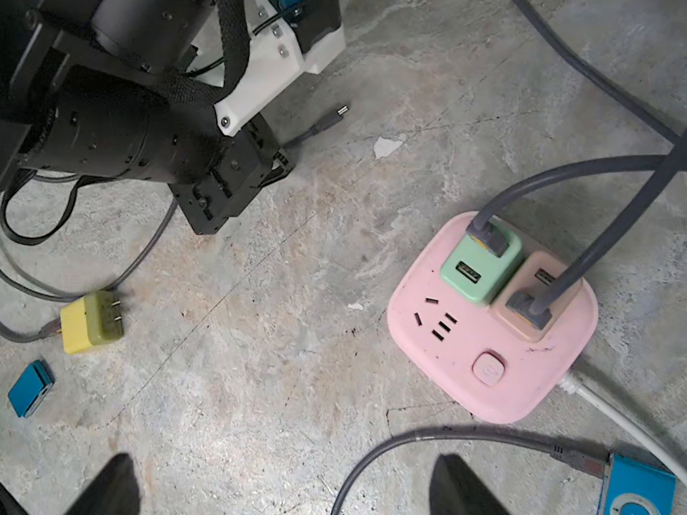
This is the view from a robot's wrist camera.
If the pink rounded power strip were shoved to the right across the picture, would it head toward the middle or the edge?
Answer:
the edge
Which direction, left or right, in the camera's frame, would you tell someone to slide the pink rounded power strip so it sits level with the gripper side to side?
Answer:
left
